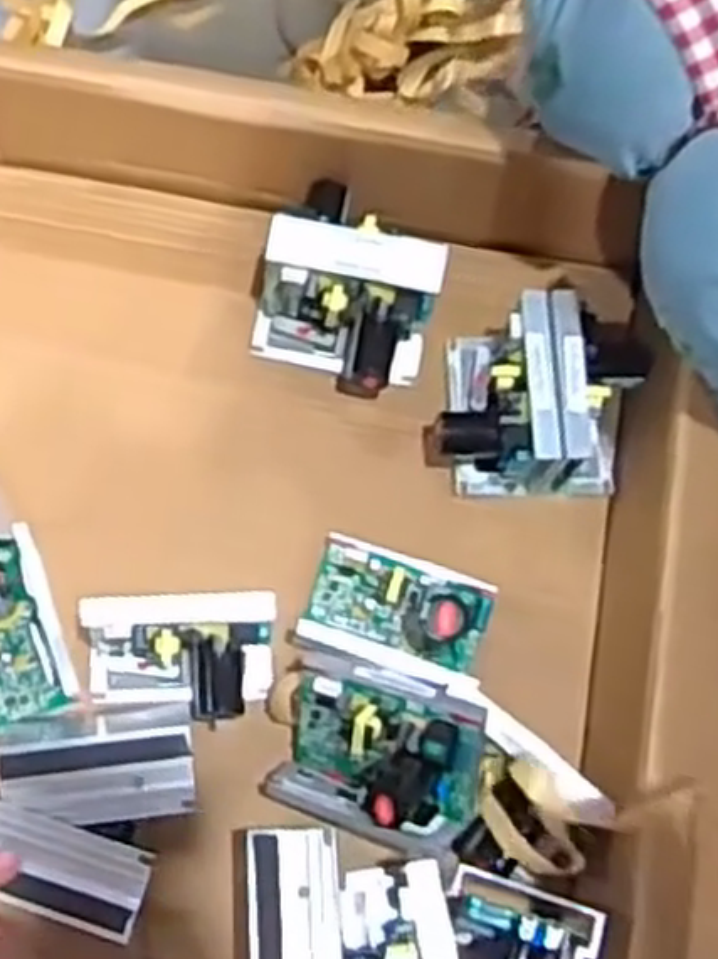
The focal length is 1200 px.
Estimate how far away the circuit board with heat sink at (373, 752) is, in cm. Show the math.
Edge pixels: (290, 723), (478, 788)
Actual size ≈ 11.5 cm
Size in pixels = sqrt((478 - 290)^2 + (788 - 723)^2) = 199 px
Depth = focal length * actual size / size in pixels = 1200 * 11.5 / 199 = 69.3 cm
